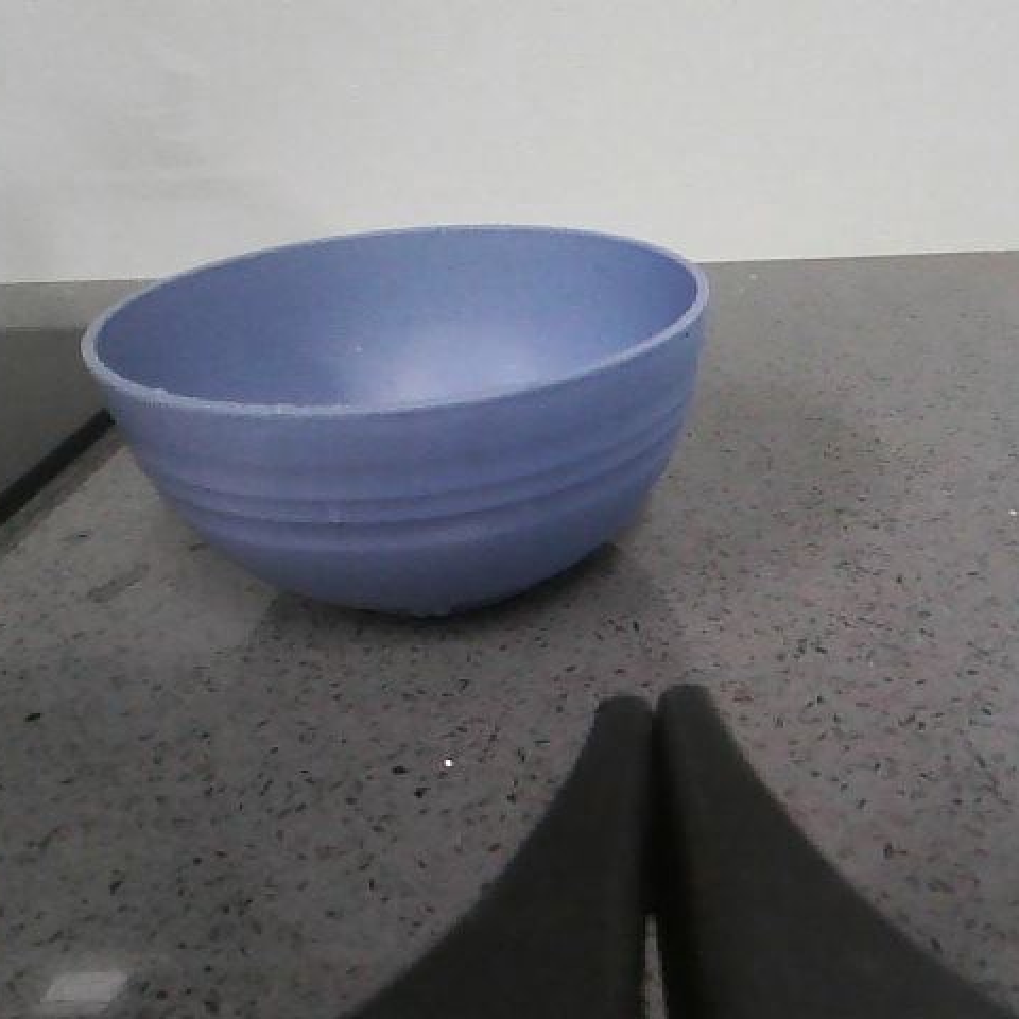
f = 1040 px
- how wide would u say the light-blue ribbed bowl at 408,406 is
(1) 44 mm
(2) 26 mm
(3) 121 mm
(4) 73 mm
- (3) 121 mm
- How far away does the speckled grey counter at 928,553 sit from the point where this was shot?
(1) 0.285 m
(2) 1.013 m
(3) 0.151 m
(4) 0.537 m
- (1) 0.285 m
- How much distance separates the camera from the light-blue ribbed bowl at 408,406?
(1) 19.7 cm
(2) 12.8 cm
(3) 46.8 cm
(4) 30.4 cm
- (1) 19.7 cm
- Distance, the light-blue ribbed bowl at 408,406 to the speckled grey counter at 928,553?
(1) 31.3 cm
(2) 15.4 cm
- (2) 15.4 cm
